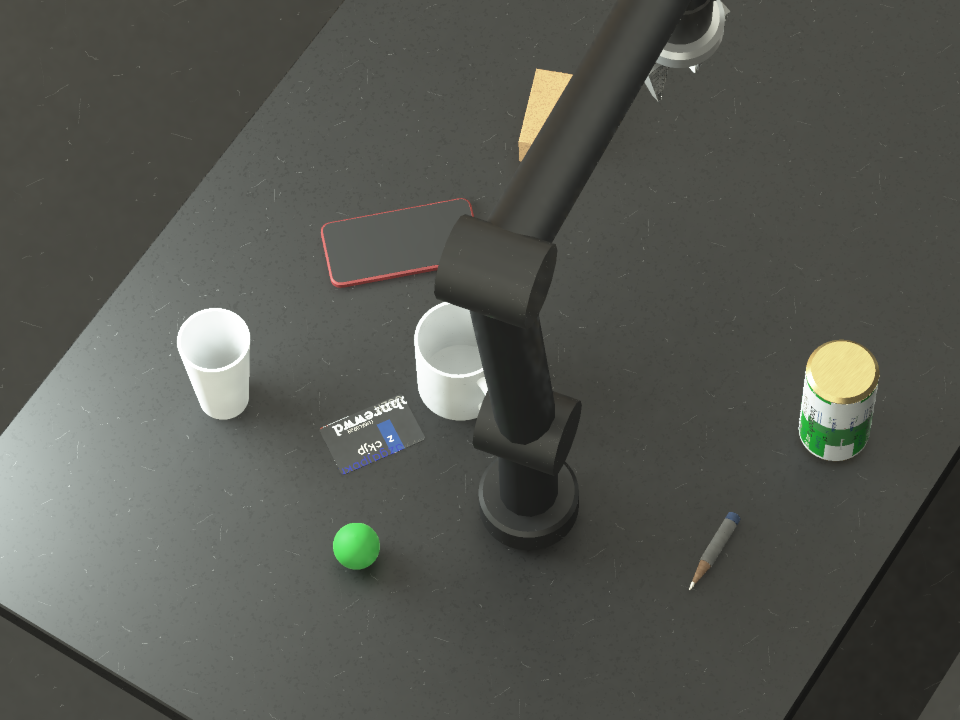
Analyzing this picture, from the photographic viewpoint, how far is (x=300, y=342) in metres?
3.282

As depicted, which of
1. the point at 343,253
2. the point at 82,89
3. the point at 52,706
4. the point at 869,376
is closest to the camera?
the point at 869,376

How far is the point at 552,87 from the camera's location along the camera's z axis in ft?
11.055

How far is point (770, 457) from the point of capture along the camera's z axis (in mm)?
3213

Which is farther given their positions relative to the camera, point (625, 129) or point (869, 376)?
point (625, 129)

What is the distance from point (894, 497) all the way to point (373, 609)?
492 mm

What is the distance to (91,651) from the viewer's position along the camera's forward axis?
10.280 feet

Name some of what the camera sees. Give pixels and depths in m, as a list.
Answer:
- phone (390,242): 3.323 m
- cup (217,360): 3.238 m

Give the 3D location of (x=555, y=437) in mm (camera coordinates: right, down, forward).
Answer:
(66, 67, 3008)

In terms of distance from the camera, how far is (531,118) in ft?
11.000

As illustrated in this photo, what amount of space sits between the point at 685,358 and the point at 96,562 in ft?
1.917

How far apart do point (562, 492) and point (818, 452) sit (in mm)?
243

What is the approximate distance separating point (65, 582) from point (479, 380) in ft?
1.384

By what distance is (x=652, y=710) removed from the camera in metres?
3.094

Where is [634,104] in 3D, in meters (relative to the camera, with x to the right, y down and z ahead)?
(0.152, -0.251, 3.402)

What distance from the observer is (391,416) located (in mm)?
3241

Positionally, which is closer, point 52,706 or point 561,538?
point 561,538

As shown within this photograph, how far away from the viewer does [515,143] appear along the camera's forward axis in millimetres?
3383
